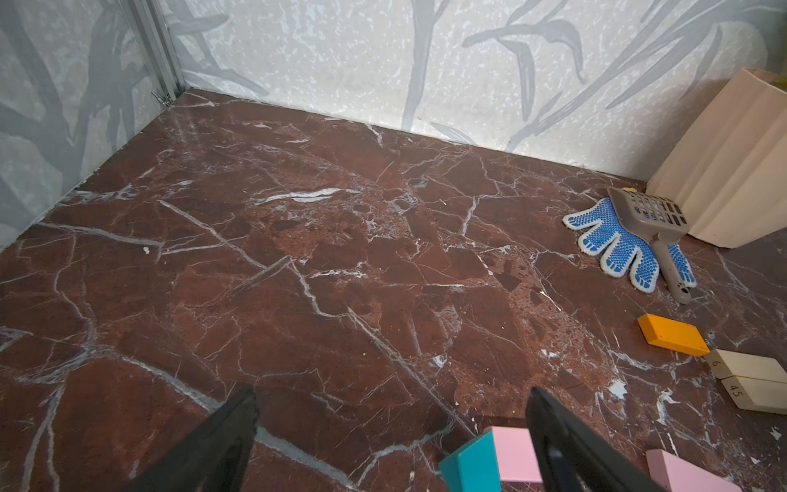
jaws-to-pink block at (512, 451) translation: right by 88 mm, down by 124 mm and forward by 51 mm
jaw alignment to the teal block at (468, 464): right by 49 mm and down by 103 mm
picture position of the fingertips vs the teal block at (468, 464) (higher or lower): higher
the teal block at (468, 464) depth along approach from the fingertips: 33 mm
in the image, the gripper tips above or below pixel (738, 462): above
